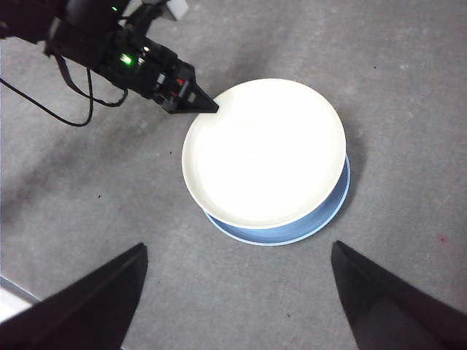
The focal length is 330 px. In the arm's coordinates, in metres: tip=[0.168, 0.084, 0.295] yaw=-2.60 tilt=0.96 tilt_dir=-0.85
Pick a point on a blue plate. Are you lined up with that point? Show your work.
Blue plate: pixel (321, 211)
Spot straight below the gripper: (300, 340)
Offset right in the image ≈ 0.039 m
Offset up in the image ≈ 0.134 m
Image right, in the arm's axes = (cos(yaw), sin(yaw)) = (cos(-2.60), sin(-2.60)) = (-0.857, -0.516)
Image up, in the arm's axes = (-sin(yaw), cos(yaw)) = (0.516, -0.857)
Move = offset right * image right + offset up * image up = 0.039 * (-0.857, -0.516) + 0.134 * (0.516, -0.857) = (0.036, -0.135) m
New position = tip + move = (0.168, 0.084) + (0.036, -0.135) = (0.204, -0.051) m
Distance to move = sqrt(0.036^2 + (-0.135)^2) = 0.140 m
Lined up (within 0.02 m)? 0.140 >= 0.02, so no
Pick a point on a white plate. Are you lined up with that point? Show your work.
White plate: pixel (264, 150)
Spot straight below the gripper: (300, 340)
Offset right in the image ≈ -0.022 m
Offset up in the image ≈ 0.213 m
Image right, in the arm's axes = (cos(yaw), sin(yaw)) = (cos(-2.60), sin(-2.60)) = (-0.857, -0.516)
Image up, in the arm's axes = (-sin(yaw), cos(yaw)) = (0.516, -0.857)
Move = offset right * image right + offset up * image up = -0.022 * (-0.857, -0.516) + 0.213 * (0.516, -0.857) = (0.129, -0.171) m
New position = tip + move = (0.168, 0.084) + (0.129, -0.171) = (0.297, -0.087) m
Distance to move = sqrt(0.129^2 + (-0.171)^2) = 0.214 m
Lined up (within 0.02 m)? 0.214 >= 0.02, so no
